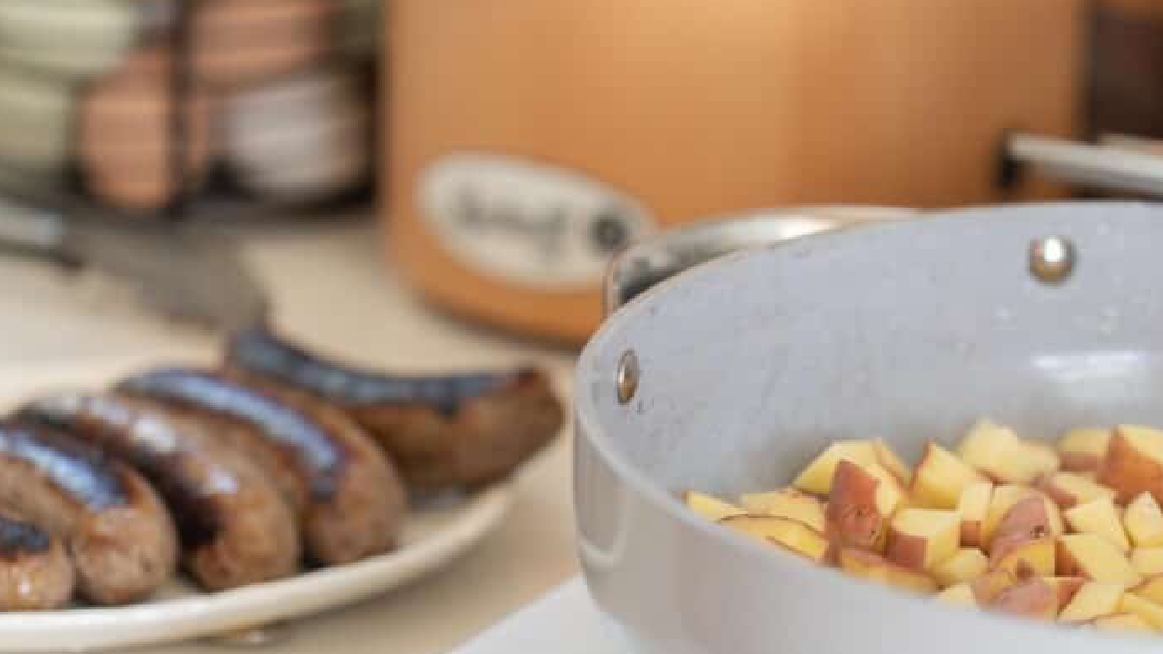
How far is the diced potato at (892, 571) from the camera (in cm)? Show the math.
Edges: (834, 556), (938, 588)
Actual span ≈ 2.7 cm
Apparent span = √((938 - 834)² + (588 - 556)²) = 109 px
Focal length ≈ 4100 px
Distance from the camera = focal length · actual span / apparent span = 4100 · 2.7 / 109 = 101.6 cm
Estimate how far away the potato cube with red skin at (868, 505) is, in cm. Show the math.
Edges: (863, 461), (863, 551)
Actual span ≈ 2.3 cm
Apparent span = 551 - 461 = 90 px
Distance from the camera = focal length · actual span / apparent span = 4100 · 2.3 / 90 = 104.8 cm
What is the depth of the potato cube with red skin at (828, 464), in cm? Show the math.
Edges: (798, 490), (871, 441)
Actual span ≈ 2.3 cm
Apparent span = √((871 - 798)² + (490 - 441)²) = 88 px
Distance from the camera = focal length · actual span / apparent span = 4100 · 2.3 / 88 = 107.2 cm
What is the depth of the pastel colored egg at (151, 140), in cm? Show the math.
Edges: (144, 48), (144, 213)
Actual span ≈ 5.8 cm
Apparent span = 213 - 48 = 165 px
Distance from the camera = focal length · actual span / apparent span = 4100 · 5.8 / 165 = 144.1 cm
